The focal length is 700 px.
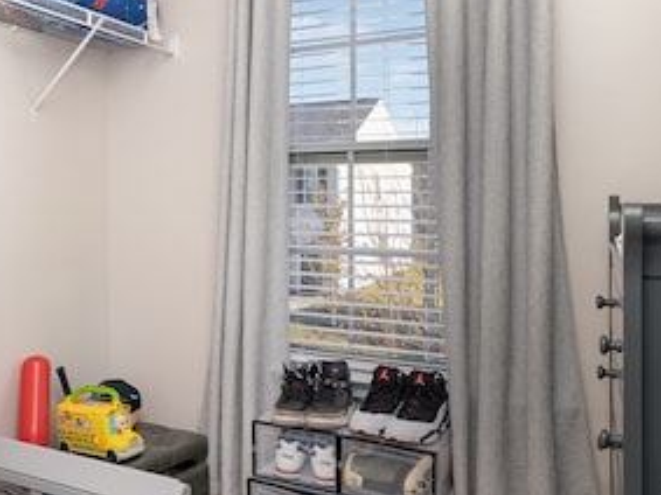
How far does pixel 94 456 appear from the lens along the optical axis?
2240 mm

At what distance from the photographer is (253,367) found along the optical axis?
2.57 m

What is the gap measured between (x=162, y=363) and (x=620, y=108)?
6.08 feet

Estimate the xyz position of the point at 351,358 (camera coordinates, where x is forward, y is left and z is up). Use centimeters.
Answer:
(262, -6, -40)

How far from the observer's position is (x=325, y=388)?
2.41 metres

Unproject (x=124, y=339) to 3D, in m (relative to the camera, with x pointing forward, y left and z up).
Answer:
(2.85, 0.87, -0.39)

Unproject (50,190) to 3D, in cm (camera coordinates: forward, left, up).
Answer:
(250, 107, 22)

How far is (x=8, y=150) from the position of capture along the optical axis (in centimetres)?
229

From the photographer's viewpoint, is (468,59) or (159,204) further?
(159,204)

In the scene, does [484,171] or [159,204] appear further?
[159,204]

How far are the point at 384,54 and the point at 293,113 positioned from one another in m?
0.39

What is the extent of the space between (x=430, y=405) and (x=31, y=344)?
140 cm

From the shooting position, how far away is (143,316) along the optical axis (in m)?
2.83

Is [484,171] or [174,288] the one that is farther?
[174,288]

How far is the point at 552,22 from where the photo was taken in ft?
7.40

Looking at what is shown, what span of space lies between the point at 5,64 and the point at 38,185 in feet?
1.51

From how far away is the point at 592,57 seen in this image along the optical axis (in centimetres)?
228

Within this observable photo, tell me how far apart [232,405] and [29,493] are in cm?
79

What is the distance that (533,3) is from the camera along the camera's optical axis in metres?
2.23

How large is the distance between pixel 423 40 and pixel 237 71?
0.66 m

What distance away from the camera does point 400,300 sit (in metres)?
2.55
